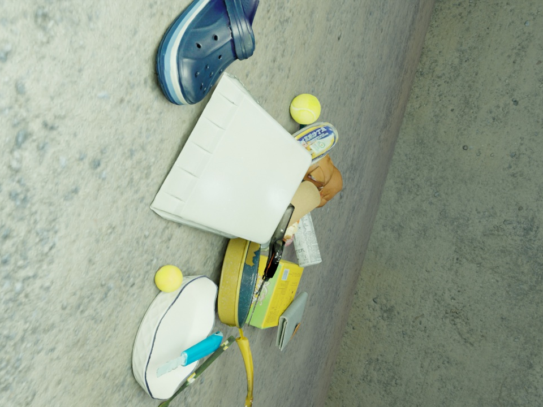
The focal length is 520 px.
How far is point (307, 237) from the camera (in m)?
1.250
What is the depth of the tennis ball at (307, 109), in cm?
110.7
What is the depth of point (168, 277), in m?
0.749
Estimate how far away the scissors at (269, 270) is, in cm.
87.9
